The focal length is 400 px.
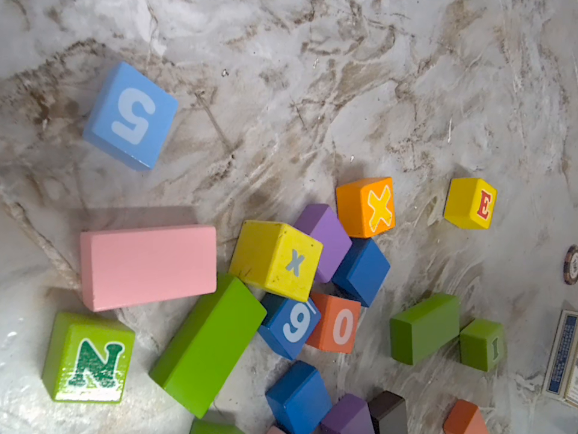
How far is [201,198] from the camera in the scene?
0.647ft

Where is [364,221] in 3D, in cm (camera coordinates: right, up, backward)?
(3.9, -0.3, -25.6)

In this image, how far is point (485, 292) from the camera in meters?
0.411

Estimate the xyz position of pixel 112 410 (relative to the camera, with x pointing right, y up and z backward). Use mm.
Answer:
(-80, -84, -169)

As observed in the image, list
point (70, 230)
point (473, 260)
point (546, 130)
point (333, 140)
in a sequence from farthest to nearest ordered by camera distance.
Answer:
1. point (546, 130)
2. point (473, 260)
3. point (333, 140)
4. point (70, 230)

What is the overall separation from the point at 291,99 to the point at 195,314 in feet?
0.402

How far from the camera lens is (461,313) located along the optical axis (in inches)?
15.14

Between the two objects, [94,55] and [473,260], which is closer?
[94,55]

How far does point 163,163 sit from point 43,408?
0.373 ft

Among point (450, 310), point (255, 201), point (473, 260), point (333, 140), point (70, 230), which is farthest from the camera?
point (473, 260)

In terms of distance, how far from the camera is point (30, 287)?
14.1cm

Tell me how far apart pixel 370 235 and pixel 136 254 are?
147mm

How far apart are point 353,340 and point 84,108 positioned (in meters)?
0.196

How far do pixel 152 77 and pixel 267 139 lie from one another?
7.3 centimetres

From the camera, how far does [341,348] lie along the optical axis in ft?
0.833

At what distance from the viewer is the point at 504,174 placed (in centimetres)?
41.7

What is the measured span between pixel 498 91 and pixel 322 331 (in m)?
0.263

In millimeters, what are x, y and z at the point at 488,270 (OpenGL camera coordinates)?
(161, -45, -412)

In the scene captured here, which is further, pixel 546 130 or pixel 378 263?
pixel 546 130

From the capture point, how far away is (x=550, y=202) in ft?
1.604

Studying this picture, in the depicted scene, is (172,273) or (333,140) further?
(333,140)

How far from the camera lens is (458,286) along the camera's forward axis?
37.7cm

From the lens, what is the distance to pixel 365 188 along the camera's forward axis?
0.255 metres
